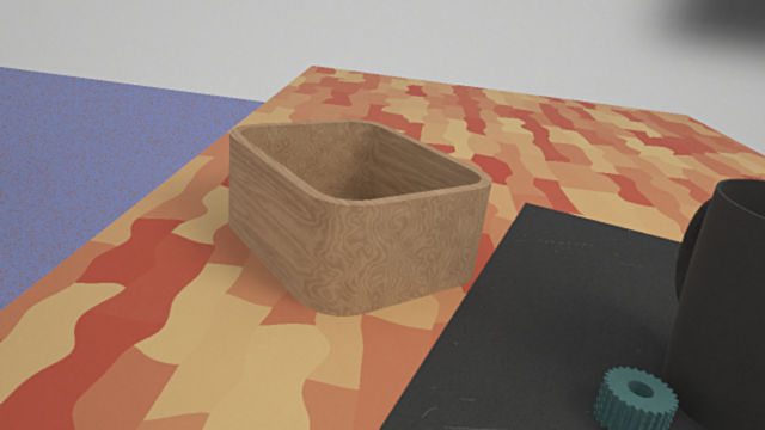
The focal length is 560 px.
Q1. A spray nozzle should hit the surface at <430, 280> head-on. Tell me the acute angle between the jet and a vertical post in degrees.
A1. about 90°

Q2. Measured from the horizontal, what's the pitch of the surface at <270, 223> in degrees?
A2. about 90°

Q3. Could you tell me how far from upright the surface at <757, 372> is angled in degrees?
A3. about 5°

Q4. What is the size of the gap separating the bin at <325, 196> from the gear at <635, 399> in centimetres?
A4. about 13cm

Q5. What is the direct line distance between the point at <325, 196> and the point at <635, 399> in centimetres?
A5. about 20cm

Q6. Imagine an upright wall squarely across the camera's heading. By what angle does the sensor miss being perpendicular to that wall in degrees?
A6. about 67°

